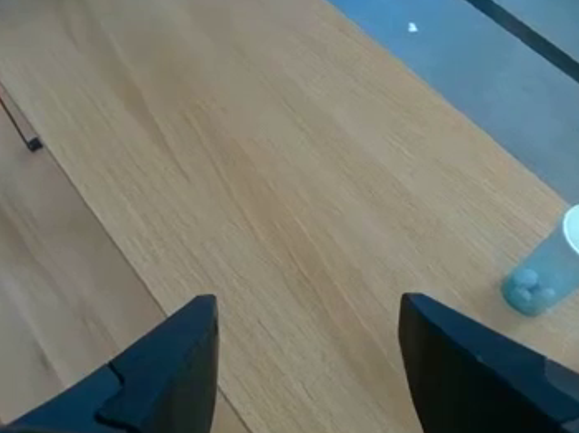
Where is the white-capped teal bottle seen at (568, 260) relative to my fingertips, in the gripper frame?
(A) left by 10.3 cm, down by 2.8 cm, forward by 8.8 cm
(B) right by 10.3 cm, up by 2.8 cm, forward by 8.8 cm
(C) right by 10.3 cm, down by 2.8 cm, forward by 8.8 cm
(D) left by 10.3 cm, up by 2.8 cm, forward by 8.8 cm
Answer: C
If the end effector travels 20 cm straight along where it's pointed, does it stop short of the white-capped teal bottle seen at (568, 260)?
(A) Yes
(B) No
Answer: B
